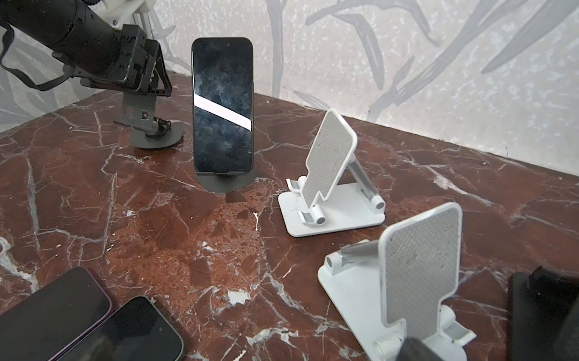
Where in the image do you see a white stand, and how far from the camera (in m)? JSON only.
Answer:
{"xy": [331, 177], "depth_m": 0.278}

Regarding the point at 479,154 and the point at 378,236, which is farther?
the point at 479,154

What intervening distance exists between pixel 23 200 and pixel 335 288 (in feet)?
1.304

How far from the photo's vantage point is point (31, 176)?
36.7 centimetres

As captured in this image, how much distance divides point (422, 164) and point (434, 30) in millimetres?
184

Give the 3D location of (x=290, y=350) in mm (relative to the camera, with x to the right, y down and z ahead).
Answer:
(0, 126, 226)

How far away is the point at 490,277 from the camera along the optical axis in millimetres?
291

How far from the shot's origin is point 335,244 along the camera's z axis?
0.307 meters

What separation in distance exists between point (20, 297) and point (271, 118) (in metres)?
0.411

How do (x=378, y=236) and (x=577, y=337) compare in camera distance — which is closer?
(x=577, y=337)

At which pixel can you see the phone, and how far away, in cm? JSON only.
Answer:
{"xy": [223, 111], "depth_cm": 33.1}

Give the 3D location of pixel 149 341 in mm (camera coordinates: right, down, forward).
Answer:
(-112, 120, 213)

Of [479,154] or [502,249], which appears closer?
[502,249]

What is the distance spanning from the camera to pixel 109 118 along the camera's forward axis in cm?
50.3

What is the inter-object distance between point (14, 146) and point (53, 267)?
29.9 cm

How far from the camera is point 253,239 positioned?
306mm

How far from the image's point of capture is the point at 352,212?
33.0 cm

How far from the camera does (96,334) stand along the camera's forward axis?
8.42 inches

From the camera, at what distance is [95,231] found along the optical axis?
0.987 ft
